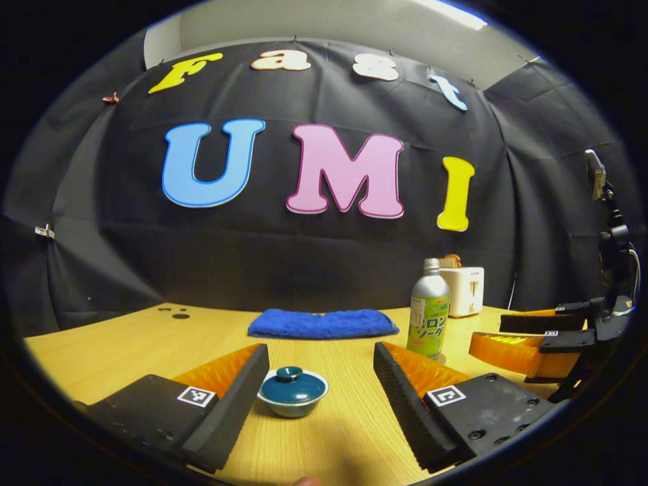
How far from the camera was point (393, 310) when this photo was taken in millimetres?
675

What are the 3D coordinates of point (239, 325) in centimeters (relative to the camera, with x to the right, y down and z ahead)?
(-22.5, 24.8, 50.5)

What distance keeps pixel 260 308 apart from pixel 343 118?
0.763 metres

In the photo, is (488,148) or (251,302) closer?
(251,302)

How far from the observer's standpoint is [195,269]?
0.584 m

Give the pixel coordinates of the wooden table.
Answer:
(119, 341)

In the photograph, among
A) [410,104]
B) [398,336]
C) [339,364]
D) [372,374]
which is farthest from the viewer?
[410,104]

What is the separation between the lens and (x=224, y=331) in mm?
450

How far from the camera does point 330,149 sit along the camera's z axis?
0.610m

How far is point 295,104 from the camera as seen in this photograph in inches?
23.63

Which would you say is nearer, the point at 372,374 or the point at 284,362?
the point at 372,374

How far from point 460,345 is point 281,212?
58.8 centimetres

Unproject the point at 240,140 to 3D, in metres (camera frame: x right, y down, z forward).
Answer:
(-0.253, -0.360, 0.563)

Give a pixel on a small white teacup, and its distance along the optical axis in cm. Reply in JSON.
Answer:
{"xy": [292, 399], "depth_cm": 14.4}

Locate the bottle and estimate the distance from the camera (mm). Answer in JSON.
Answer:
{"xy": [428, 318], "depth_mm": 277}

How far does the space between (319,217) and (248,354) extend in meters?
0.537

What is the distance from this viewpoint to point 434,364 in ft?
0.306

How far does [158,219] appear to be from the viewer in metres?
0.533

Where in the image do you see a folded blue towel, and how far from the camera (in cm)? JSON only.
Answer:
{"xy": [322, 324], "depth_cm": 48.7}

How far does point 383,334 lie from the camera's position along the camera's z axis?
17.68 inches

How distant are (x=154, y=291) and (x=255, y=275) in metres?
0.391
